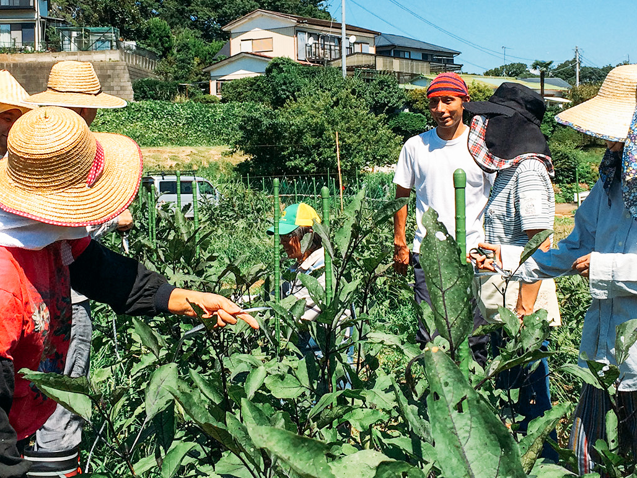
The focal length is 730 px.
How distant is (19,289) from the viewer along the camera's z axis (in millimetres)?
1633

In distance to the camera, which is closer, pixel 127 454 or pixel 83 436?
pixel 127 454

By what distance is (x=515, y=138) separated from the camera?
3.28m

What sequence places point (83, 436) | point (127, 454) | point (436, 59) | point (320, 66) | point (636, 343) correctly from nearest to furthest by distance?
1. point (127, 454)
2. point (636, 343)
3. point (83, 436)
4. point (320, 66)
5. point (436, 59)

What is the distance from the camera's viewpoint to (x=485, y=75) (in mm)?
70493

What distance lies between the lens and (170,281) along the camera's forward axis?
2.78 m

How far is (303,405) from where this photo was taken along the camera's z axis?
176 cm

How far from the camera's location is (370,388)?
1601 millimetres

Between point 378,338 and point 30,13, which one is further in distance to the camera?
point 30,13

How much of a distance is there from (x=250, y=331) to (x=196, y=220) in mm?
2429

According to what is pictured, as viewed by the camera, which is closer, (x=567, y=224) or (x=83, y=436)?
(x=83, y=436)

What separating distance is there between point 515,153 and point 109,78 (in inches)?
1327

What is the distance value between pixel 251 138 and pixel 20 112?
16.0 metres

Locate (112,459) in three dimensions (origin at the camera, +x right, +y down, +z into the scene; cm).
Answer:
(-88, 94, 309)

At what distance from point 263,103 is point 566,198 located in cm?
1610

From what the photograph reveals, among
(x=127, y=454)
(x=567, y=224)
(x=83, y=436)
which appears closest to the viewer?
(x=127, y=454)

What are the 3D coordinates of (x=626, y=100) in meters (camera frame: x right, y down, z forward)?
(0.87, -0.39, 2.11)

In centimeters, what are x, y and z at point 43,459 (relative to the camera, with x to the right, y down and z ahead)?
(-104, 83, 273)

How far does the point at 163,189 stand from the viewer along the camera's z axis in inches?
569

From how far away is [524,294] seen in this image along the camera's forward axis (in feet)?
10.1

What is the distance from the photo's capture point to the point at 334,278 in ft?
7.10

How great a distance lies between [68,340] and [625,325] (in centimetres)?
140

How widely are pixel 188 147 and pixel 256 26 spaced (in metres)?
24.2
